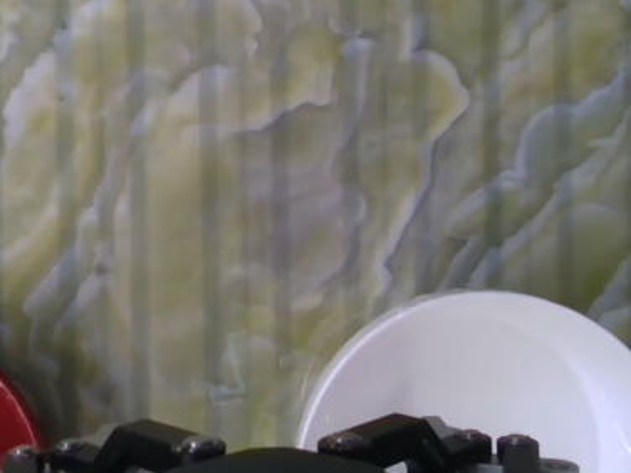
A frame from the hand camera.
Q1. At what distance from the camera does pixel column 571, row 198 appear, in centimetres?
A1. I'd estimate 43.5 centimetres.

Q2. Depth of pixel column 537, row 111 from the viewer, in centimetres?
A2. 43.3 centimetres, roughly.

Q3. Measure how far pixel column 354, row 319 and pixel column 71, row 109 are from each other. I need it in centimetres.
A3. 19.8 centimetres or so.

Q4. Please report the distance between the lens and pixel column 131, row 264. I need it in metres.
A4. Pixel column 131, row 264 sits about 0.423 metres away.

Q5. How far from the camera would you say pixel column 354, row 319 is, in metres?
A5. Looks like 0.431 metres.

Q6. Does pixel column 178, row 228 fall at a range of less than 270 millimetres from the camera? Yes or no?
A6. no

